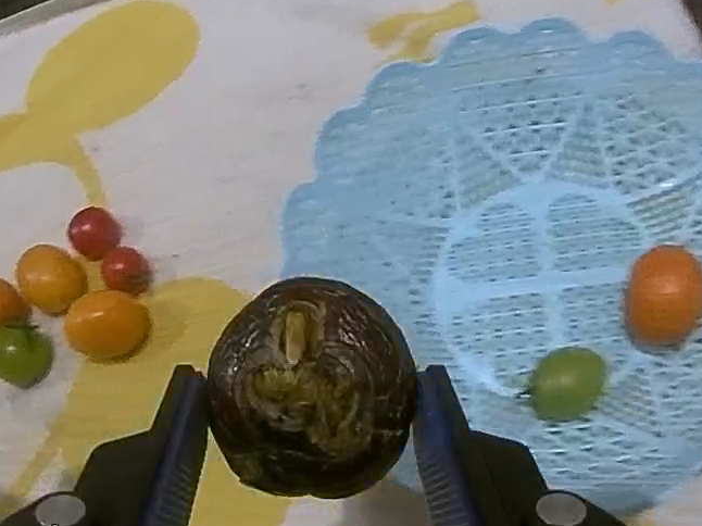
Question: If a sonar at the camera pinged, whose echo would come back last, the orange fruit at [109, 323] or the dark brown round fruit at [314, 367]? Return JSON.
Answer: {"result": "the orange fruit"}

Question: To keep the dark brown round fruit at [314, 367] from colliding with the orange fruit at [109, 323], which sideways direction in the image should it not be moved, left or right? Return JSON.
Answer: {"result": "left"}

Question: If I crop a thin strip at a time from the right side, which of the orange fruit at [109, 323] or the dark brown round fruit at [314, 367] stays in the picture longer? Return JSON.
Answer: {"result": "the orange fruit"}

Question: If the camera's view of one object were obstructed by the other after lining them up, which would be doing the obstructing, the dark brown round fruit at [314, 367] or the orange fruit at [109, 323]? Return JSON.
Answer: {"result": "the dark brown round fruit"}

